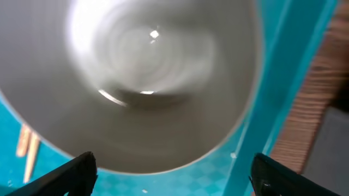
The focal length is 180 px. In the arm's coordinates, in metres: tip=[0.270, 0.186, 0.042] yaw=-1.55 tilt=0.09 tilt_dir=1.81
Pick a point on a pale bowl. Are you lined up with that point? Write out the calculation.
Pale bowl: at (142, 81)
Where the gripper would land: (178, 117)
Offset right in the picture: about -0.026 m
Offset up in the picture: about 0.029 m
Picture right, in the arm's axes = (cos(yaw), sin(yaw)) = (cos(-1.55), sin(-1.55)) = (0.021, -1.000)
Picture up, in the arm's axes = (-sin(yaw), cos(yaw)) = (1.000, 0.021)
Move = offset right * picture right + offset up * picture up = -0.026 * (0.021, -1.000) + 0.029 * (1.000, 0.021) = (0.028, 0.027) m
Target = tip + move = (0.270, 0.186) + (0.028, 0.027) = (0.298, 0.213) m
Length of the move = sqrt(0.028^2 + 0.027^2) = 0.039 m
Lined up (within 0.02 m)? 0.039 >= 0.02, so no
